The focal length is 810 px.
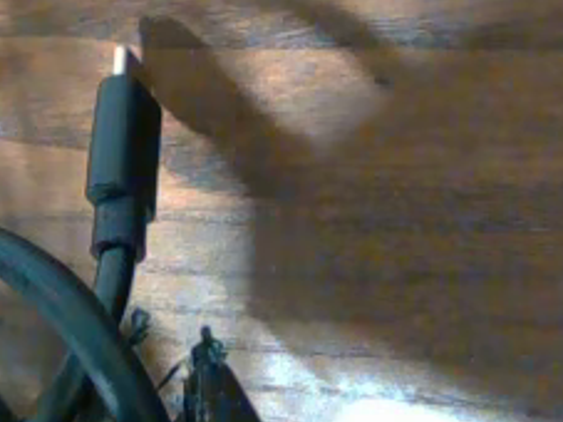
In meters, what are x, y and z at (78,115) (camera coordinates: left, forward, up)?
(0.032, 0.123, 0.015)

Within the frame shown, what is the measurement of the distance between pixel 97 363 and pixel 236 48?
46 millimetres

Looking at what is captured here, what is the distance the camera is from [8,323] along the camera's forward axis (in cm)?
13.9

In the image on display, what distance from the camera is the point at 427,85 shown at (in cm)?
9.8

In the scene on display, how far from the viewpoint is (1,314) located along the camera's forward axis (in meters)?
0.140

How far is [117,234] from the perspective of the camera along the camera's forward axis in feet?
0.332

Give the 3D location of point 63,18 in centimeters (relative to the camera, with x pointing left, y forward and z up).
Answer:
(3.4, 12.0, 3.0)

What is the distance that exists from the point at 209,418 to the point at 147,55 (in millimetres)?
57

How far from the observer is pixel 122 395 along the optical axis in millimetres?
86

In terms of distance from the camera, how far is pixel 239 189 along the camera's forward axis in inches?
4.45

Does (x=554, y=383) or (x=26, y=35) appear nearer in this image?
(x=554, y=383)

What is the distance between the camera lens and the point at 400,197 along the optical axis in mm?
103

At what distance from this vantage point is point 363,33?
100 mm

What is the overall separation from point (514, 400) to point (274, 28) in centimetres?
5.4

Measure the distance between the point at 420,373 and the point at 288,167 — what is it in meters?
0.031

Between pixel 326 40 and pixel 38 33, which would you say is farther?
pixel 38 33

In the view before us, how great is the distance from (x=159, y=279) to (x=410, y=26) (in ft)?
0.175

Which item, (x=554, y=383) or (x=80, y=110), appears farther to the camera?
(x=80, y=110)

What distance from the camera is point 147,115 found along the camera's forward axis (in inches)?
4.36

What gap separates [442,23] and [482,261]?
2.8cm

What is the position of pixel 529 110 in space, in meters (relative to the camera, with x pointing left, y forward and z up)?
(-0.027, 0.094, 0.011)
